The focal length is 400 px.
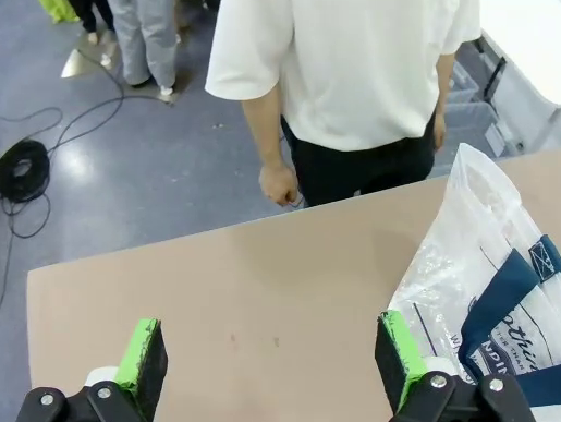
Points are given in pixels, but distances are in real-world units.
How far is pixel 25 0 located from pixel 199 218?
123.13 inches

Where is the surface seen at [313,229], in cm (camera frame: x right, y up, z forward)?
(4.9, -2.8, 59.7)

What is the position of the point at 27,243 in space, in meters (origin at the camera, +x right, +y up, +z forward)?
(-1.188, -0.157, 1.598)

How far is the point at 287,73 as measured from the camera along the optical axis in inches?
23.60

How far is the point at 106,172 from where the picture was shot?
177.6cm

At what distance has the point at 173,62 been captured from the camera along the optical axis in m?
1.979

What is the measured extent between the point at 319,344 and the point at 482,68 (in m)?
2.203

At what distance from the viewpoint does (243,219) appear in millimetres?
1631

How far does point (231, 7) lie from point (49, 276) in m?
0.482

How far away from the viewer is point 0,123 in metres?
1.989

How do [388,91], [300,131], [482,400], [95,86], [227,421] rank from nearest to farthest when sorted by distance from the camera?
1. [482,400]
2. [227,421]
3. [388,91]
4. [300,131]
5. [95,86]

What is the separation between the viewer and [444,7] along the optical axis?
0.502 m

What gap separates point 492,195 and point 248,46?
0.358m

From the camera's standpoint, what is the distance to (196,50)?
223.6 cm

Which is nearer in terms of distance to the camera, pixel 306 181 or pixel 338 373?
pixel 338 373

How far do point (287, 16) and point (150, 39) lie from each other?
159.7cm

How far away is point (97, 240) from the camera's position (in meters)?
1.599

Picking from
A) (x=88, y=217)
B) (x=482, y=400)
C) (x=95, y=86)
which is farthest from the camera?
(x=95, y=86)

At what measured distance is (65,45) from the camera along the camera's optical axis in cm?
234.3

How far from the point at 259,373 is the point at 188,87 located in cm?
186.6

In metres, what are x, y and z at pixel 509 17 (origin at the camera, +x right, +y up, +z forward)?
(0.687, 0.575, 0.949)

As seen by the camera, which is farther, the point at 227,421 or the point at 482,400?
the point at 227,421
